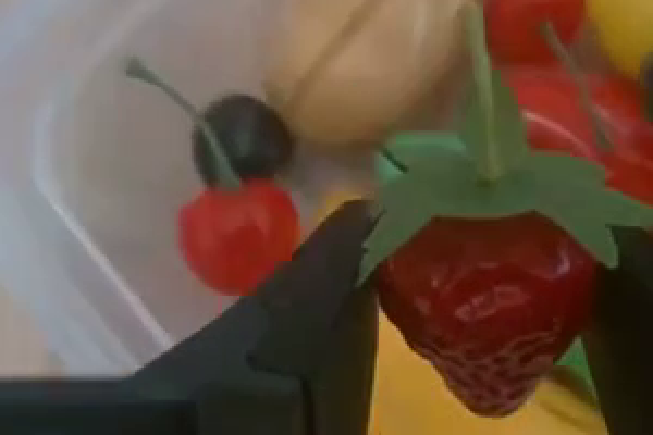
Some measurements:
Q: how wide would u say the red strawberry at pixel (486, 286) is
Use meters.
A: 0.02 m
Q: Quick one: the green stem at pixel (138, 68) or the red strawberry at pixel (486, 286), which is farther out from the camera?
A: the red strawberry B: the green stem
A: B
